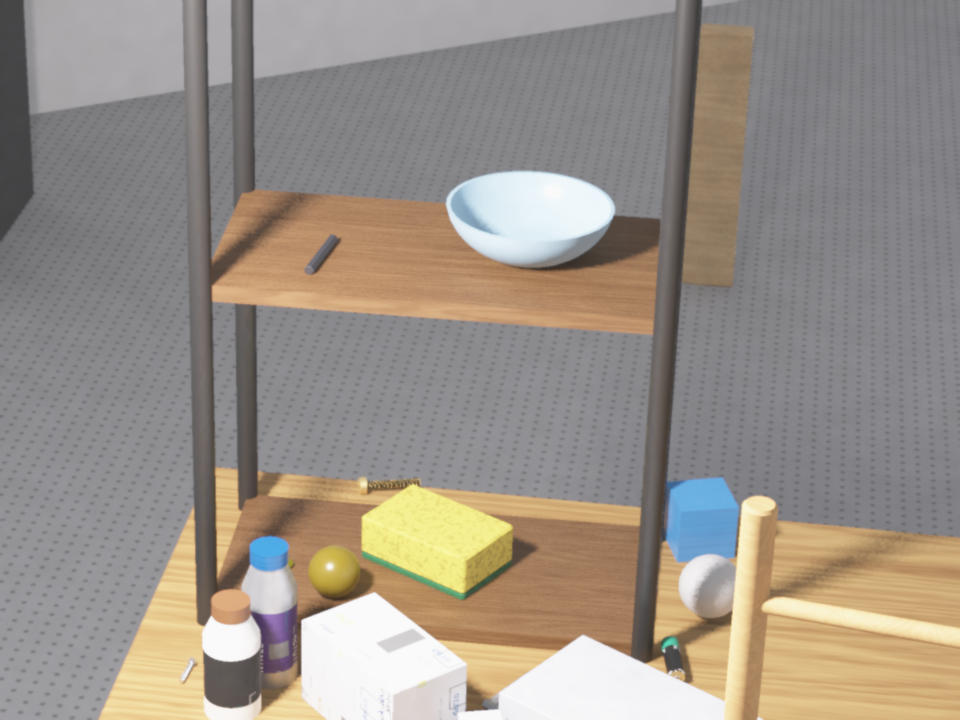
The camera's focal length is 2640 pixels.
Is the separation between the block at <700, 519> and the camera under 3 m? yes
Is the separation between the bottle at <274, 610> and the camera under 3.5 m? yes
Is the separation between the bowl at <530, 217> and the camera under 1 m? no
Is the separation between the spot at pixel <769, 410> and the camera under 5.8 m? yes
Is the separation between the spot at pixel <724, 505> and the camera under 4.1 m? yes
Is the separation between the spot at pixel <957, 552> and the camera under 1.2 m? no
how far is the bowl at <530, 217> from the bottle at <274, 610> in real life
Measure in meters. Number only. 0.38
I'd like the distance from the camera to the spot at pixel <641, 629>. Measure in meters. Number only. 2.12
